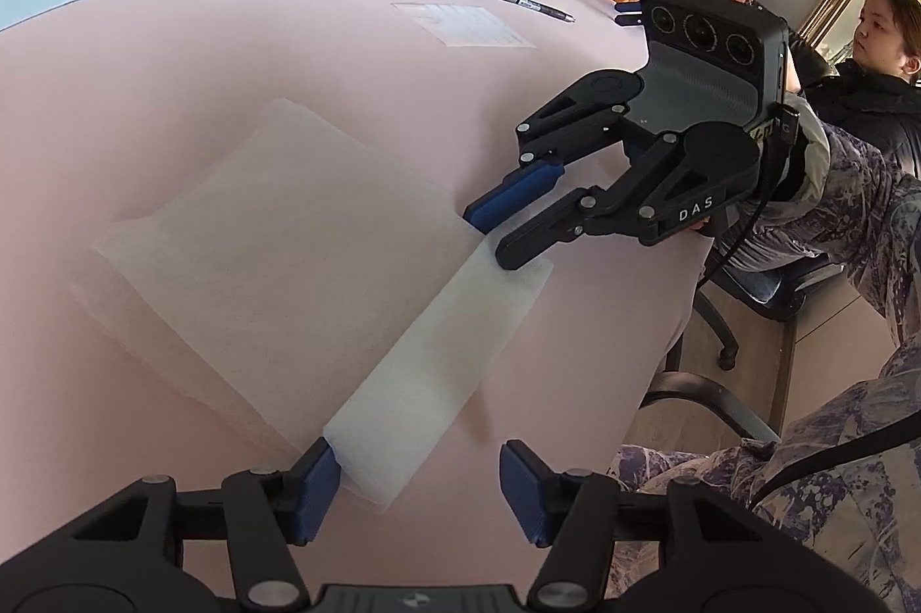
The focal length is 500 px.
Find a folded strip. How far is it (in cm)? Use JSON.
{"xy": [449, 353], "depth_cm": 20.8}
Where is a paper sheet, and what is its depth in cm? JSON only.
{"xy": [461, 24], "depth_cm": 40.1}
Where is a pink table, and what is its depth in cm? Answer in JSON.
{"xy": [53, 102], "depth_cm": 21.7}
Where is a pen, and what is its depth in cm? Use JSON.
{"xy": [520, 0], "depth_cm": 48.8}
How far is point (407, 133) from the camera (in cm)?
28.0
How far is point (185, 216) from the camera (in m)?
0.204
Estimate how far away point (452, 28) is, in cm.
38.8
